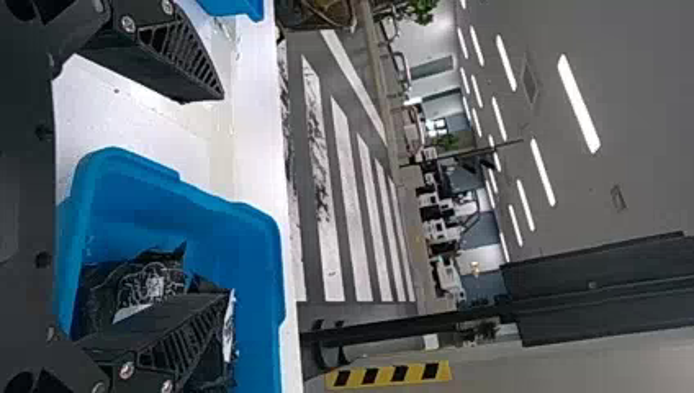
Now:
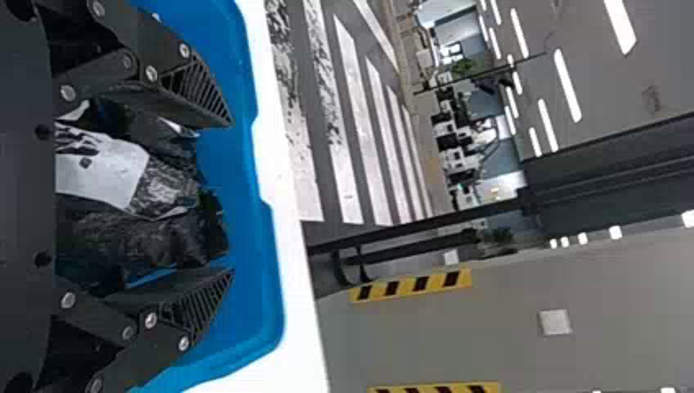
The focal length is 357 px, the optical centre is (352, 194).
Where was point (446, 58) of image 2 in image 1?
[431, 131]
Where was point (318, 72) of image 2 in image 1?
[312, 151]
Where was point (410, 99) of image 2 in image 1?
[396, 170]
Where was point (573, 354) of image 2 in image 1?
out of view
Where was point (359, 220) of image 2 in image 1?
[340, 297]
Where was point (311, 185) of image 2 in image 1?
[298, 263]
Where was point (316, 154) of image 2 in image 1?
[304, 232]
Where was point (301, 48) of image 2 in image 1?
[299, 129]
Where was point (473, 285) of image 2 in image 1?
[453, 380]
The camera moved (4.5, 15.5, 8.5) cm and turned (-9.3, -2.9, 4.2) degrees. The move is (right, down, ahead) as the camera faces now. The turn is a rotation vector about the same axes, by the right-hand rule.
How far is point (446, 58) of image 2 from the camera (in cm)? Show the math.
In image 1: (431, 131)
Lens distortion: small
Without the rotation = (431, 131) rotated by (9.3, 2.9, -4.2) degrees = (447, 61)
Parallax in y = 61 - 58 = 3 px, too small to triangulate
Estimated depth ≈ 819.0 cm
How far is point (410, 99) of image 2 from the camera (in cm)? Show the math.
In image 1: (396, 170)
Lens distortion: small
Without the rotation = (396, 170) rotated by (9.3, 2.9, -4.2) degrees = (412, 106)
Parallax in y = 106 - 99 = 7 px, too small to triangulate
Estimated depth ≈ 702.9 cm
